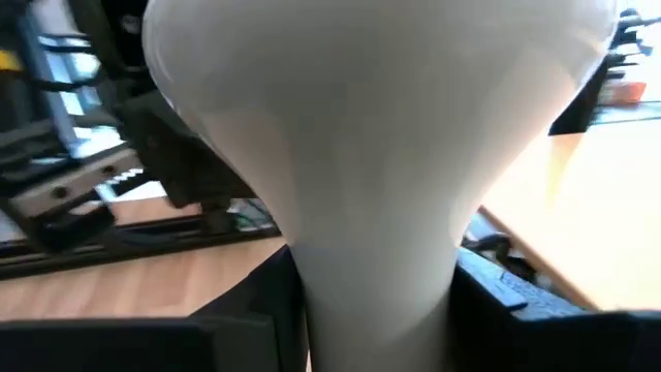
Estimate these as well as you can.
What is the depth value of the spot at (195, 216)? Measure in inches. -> 22.3 in.
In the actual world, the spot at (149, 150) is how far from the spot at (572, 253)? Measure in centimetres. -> 63.4 cm.
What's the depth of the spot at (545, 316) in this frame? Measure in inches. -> 2.1 in.
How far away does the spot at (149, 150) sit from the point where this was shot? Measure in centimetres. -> 14.8 cm.
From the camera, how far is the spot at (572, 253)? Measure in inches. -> 21.6 in.
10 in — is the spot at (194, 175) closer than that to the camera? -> Yes.
